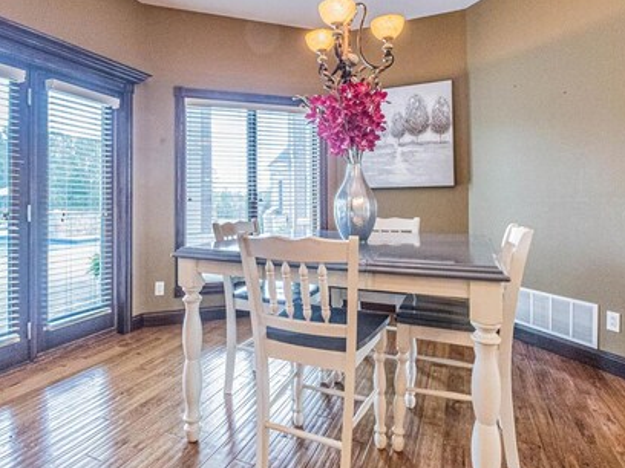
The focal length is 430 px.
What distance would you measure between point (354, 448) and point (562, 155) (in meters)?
2.47

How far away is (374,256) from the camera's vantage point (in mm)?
1728

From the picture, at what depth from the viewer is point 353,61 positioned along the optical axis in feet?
7.16

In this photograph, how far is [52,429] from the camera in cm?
199

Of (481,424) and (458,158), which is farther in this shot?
(458,158)

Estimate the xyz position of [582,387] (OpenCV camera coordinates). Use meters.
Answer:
(1.52, 0.86, 2.73)

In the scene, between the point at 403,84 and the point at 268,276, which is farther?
the point at 403,84

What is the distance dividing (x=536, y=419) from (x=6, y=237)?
3.14 metres

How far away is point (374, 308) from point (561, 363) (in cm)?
146

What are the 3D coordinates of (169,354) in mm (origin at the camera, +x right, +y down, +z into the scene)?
(-1013, 831, 2990)

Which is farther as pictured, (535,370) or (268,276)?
(535,370)

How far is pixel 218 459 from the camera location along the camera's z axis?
1845 mm

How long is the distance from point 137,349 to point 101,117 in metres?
1.81

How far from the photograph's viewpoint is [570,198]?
316 centimetres

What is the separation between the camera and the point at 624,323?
290 centimetres

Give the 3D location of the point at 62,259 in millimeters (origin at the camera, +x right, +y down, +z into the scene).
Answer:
(-1795, 179, 2923)

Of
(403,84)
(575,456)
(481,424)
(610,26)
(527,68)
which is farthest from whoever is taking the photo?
(403,84)

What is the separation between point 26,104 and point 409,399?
9.57ft

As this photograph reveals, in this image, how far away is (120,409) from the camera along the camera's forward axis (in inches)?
87.0

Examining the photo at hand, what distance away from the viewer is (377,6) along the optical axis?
371 centimetres

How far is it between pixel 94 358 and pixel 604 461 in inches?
111

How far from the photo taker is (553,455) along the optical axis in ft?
6.58

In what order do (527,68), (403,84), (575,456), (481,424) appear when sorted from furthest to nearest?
1. (403,84)
2. (527,68)
3. (575,456)
4. (481,424)
